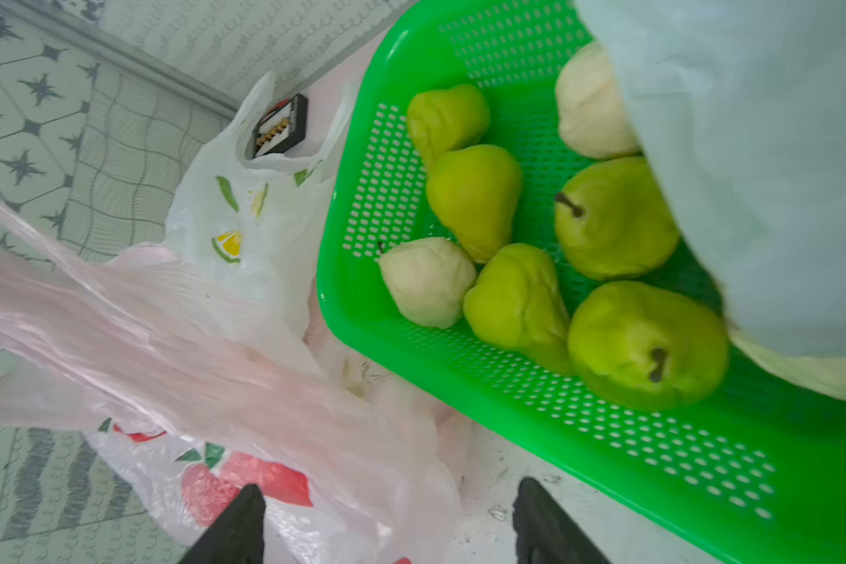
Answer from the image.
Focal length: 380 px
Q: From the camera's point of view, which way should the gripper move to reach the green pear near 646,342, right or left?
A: right
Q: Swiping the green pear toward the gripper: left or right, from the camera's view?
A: left
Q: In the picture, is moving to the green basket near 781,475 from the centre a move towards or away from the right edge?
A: towards
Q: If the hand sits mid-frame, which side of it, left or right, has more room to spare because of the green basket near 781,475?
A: left
